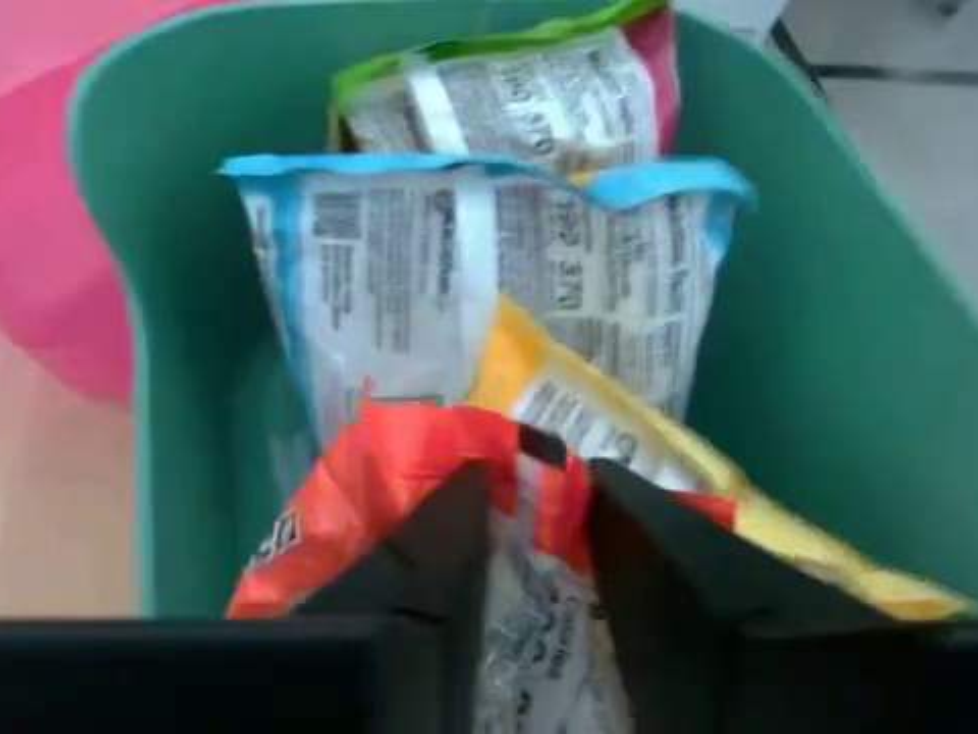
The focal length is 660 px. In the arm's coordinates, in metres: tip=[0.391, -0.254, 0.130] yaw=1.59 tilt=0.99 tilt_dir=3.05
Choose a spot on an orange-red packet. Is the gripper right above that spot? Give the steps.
Orange-red packet: pixel (377, 500)
Spot straight below the gripper: (536, 480)
Error right in the image: about -0.026 m
Error up in the image: about -0.006 m
Image right, in the arm's axes = (cos(yaw), sin(yaw)) = (cos(1.59), sin(1.59)) = (-0.019, 1.000)
Image up, in the arm's axes = (-sin(yaw), cos(yaw)) = (-1.000, -0.019)
Move = error right * image right + error up * image up = -0.026 * (-0.019, 1.000) + (-0.006) * (-1.000, -0.019) = (0.006, -0.026) m
New position = tip + move = (0.391, -0.254) + (0.006, -0.026) = (0.397, -0.280) m
Length of the move = sqrt(0.006^2 + (-0.026)^2) = 0.027 m
Lined up (within 0.02 m)? 0.027 >= 0.02, so no
